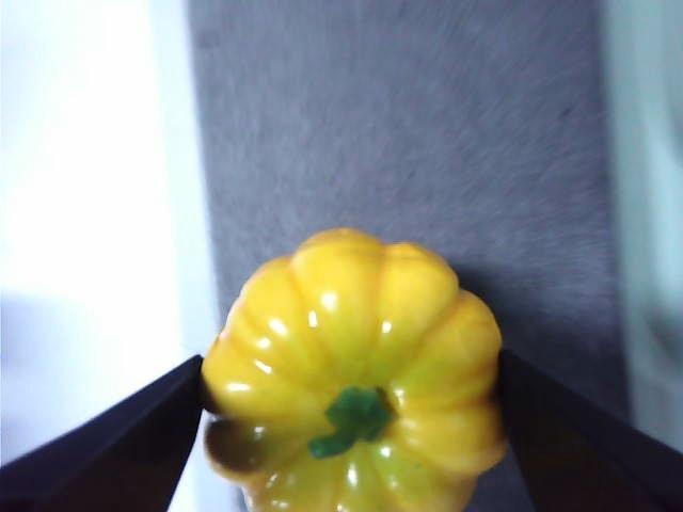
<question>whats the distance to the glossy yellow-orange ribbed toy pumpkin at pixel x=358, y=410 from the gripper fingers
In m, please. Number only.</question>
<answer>0.017</answer>
